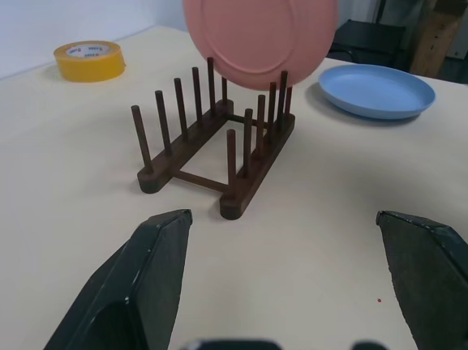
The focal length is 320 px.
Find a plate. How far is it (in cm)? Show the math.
Position in the image: (256, 38)
Edges: (194, 43), (331, 43)
Apparent size = 331 - 194 = 137 px
Real size ≈ 15.1 cm
Depth = focal length × real size / apparent size = 320 × 15.1 / 137 = 35.3 cm
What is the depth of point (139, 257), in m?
0.068
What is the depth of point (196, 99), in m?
0.378
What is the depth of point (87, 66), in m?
0.509
